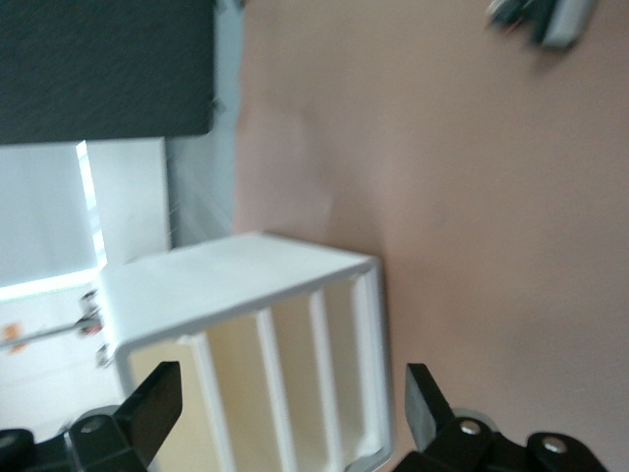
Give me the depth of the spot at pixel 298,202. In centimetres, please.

~60 cm

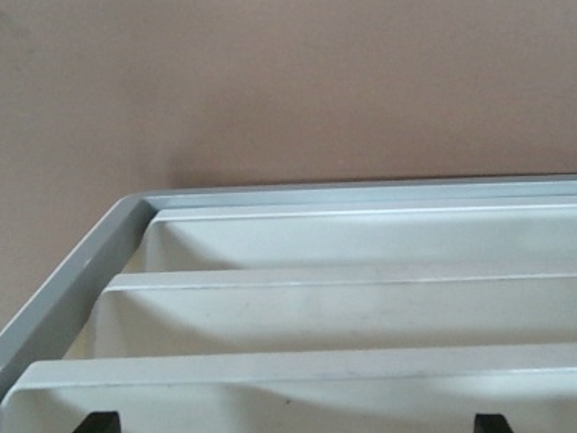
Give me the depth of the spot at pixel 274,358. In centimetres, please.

~17 cm

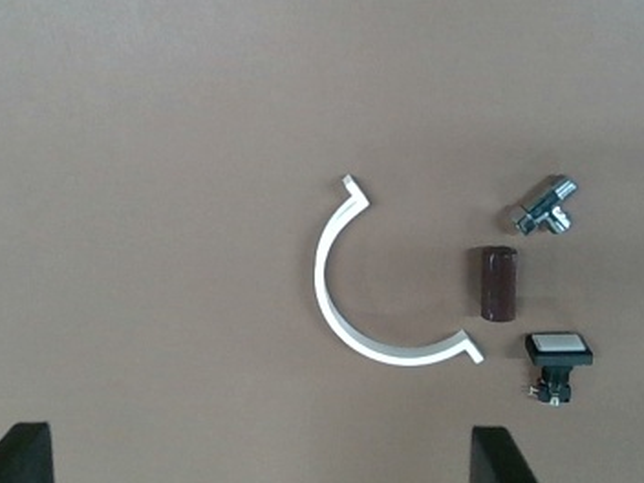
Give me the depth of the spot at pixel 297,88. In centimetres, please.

~59 cm

